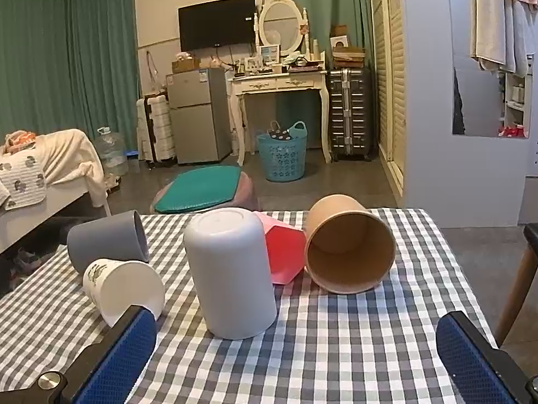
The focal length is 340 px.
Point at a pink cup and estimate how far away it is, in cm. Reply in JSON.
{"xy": [284, 241], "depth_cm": 34.0}
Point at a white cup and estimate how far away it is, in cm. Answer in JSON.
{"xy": [117, 285], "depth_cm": 26.8}
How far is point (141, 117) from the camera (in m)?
2.709
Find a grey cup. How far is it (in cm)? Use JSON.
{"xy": [117, 236], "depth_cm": 37.0}
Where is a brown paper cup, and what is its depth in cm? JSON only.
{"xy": [351, 246], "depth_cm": 38.1}
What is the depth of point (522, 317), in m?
0.885
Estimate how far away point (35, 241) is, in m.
1.456
